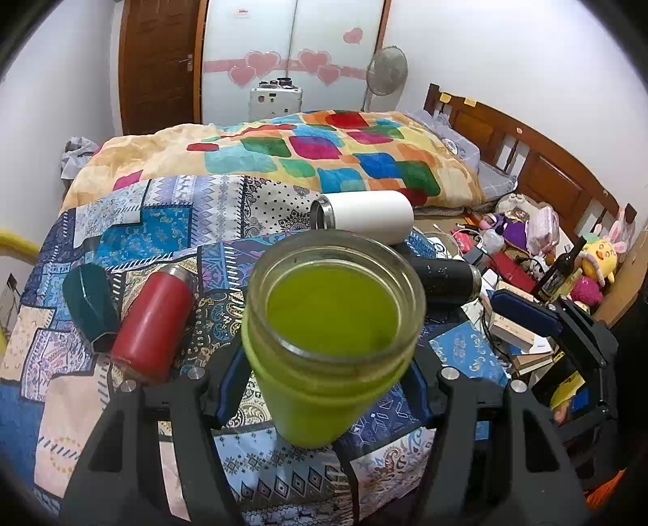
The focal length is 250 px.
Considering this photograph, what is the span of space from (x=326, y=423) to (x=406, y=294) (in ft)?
0.190

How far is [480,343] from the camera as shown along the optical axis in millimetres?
262

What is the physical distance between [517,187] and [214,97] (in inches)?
85.11

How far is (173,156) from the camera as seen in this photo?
0.508 meters

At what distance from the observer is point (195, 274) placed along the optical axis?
29.5 cm

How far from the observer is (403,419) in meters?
0.188

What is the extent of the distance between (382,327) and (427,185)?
0.827 meters

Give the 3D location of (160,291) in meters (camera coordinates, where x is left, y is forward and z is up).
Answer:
(0.158, 0.202, -0.030)

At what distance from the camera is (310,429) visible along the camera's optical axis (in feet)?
0.306

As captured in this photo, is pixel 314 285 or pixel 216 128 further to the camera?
pixel 216 128

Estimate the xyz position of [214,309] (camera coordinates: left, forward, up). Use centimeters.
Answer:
(12.5, 25.8, -5.5)

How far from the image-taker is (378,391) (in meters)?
0.064

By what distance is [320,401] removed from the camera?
0.061m

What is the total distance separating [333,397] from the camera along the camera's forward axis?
0.200ft

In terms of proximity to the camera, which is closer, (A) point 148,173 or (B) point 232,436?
(B) point 232,436

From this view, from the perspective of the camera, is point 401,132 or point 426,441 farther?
point 401,132

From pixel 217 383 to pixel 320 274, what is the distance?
52 mm
